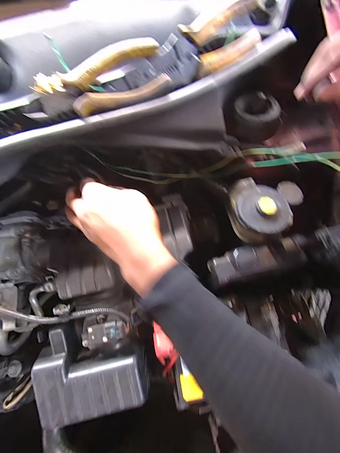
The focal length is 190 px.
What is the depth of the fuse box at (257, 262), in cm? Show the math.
Edges: (210, 275), (303, 251)
Real span ≈ 14.9 cm
Span in pixels = √((303 - 210)² + (275 - 251)²) = 96 px
Distance from the camera = focal length × real span / span in pixels = 190 × 14.9 / 96 = 29.5 cm
